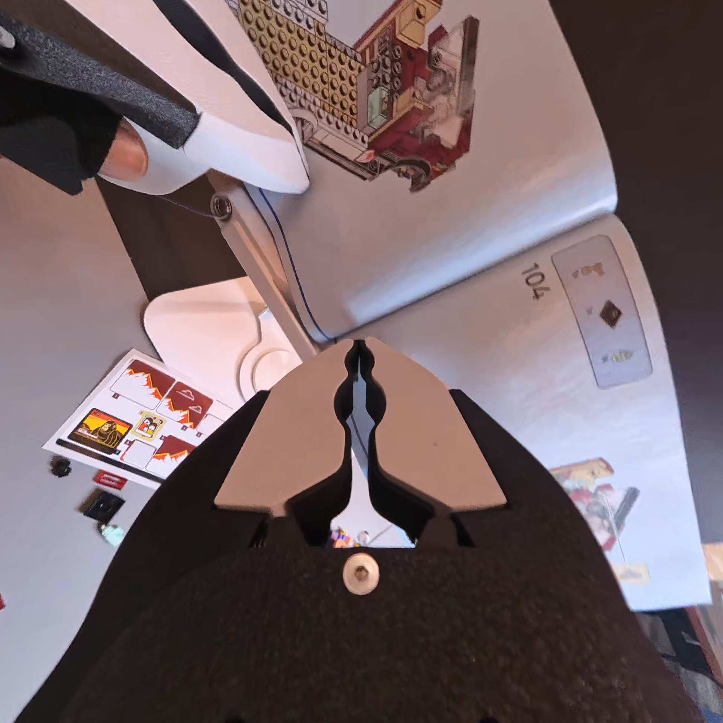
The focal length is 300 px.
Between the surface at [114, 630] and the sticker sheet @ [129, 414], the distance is 9 inches.
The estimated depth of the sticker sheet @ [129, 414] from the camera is 9 inches.
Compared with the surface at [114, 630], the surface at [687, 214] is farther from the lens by 2 inches.
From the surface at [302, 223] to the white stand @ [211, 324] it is 7 inches.
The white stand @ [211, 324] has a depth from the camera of 11 inches.
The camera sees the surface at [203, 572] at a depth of 2 inches.
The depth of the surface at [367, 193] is 5 inches.
